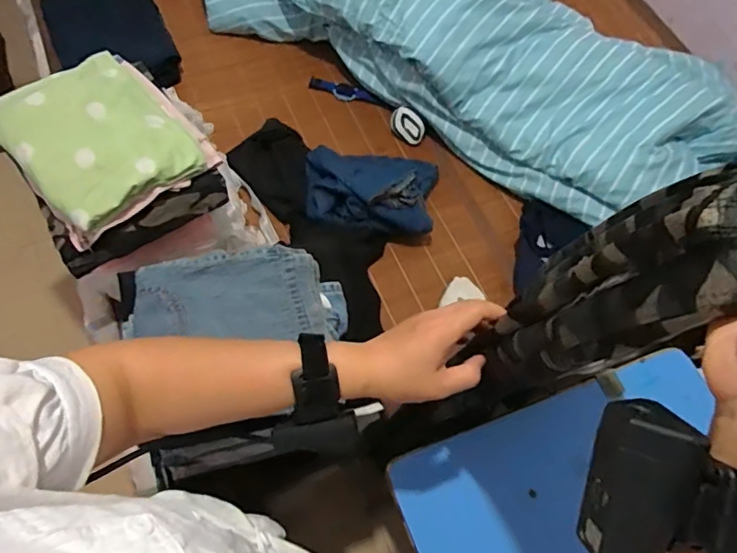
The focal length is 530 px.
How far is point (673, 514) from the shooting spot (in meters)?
0.217

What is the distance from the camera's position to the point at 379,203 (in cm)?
102.3

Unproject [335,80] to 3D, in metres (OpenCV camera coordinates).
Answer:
(-0.081, -0.470, 1.264)

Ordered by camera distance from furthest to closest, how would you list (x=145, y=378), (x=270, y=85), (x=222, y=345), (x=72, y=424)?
(x=270, y=85) → (x=222, y=345) → (x=145, y=378) → (x=72, y=424)

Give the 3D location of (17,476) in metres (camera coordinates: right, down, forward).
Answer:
(-0.174, 0.099, 0.249)

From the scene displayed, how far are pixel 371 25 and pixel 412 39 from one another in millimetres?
108

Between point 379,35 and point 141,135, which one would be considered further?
point 379,35

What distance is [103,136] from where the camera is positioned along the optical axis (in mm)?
765

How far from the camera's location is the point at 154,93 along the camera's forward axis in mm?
856

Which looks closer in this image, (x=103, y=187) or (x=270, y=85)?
(x=103, y=187)

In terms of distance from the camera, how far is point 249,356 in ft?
1.298

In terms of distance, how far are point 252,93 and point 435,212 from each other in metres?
0.543

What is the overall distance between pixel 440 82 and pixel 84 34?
81.4 centimetres

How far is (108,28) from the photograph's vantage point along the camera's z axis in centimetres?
116.8

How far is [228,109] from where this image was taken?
1.239 metres

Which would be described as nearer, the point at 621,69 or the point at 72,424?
the point at 72,424

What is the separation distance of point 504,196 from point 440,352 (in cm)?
82.2

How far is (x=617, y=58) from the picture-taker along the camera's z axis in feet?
3.705

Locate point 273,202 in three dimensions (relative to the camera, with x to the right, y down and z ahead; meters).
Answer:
(-0.203, -0.158, 1.107)

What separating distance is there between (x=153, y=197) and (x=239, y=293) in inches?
10.64

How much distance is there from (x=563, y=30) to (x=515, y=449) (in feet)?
3.079

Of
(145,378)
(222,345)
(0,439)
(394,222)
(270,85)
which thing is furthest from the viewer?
(270,85)

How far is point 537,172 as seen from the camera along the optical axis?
1.118 m
